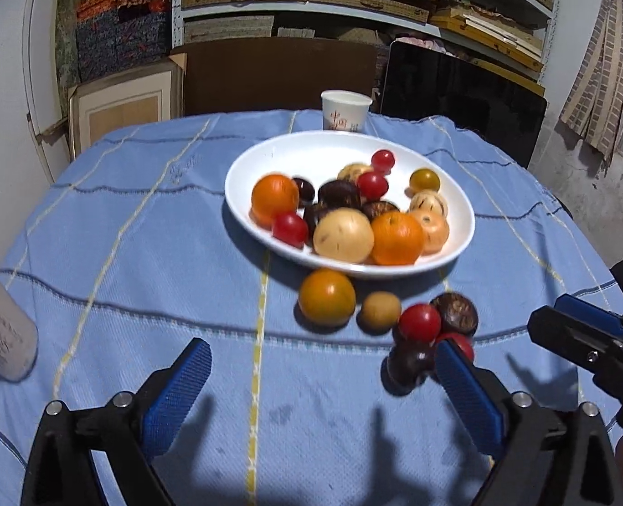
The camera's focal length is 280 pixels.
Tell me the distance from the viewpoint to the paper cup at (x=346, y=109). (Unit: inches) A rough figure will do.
Approximately 13 inches.
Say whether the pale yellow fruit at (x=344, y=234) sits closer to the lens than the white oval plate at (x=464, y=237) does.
Yes.
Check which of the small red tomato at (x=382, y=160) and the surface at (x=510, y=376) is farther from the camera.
The small red tomato at (x=382, y=160).
